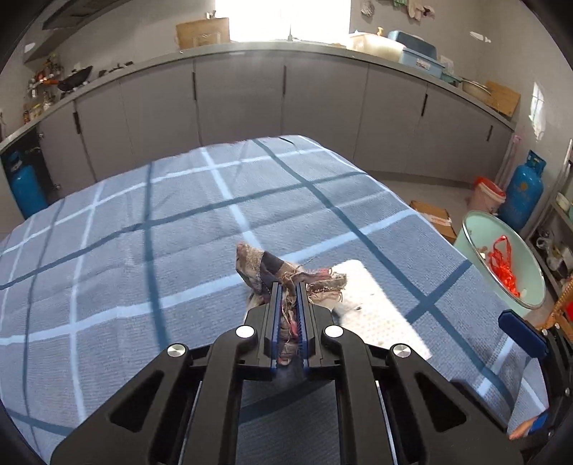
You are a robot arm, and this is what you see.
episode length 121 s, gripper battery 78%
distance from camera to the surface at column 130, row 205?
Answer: Roughly 23.9 cm.
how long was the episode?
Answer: The episode was 121 seconds long.
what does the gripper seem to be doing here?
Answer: It seems to be picking up or moving a crumpled brownish scrap over the table.
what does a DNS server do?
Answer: It translates domain names into IP addresses.
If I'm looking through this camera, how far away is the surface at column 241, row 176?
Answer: Roughly 30.0 cm.
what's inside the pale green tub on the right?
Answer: a crumpled red item
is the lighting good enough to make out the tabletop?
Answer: Yes, the room is well lit and the tabletop is clearly visible.
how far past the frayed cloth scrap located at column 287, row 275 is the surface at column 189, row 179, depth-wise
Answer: Roughly 16.2 cm.
